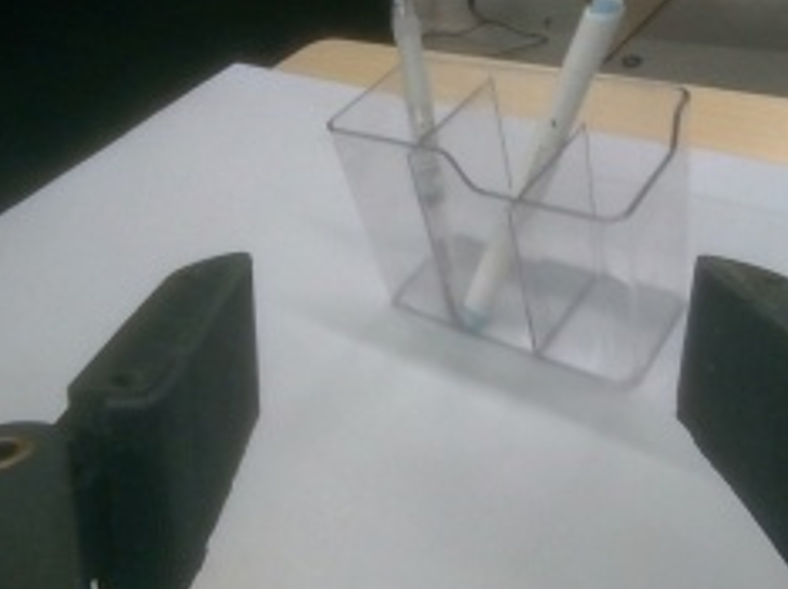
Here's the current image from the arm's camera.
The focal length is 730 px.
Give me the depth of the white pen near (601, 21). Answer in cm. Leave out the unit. 25.8
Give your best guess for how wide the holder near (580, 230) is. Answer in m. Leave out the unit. 0.134
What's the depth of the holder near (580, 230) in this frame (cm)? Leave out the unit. 24.6
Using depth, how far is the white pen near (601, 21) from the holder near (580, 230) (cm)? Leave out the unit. 7.6
